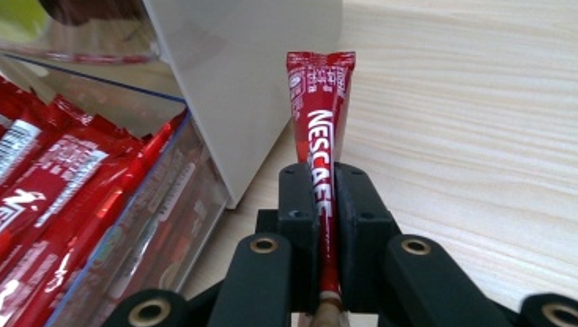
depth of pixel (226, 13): 11.9 cm
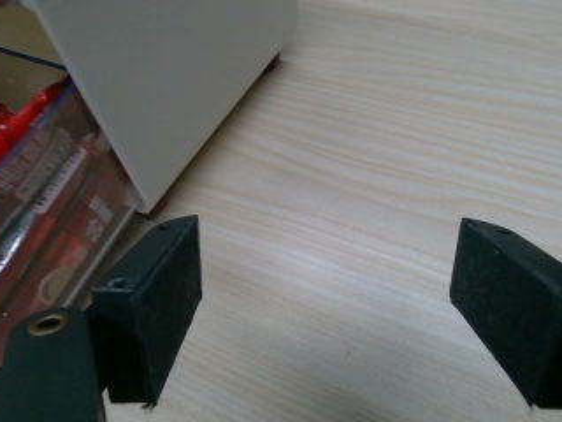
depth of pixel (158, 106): 14.5 cm
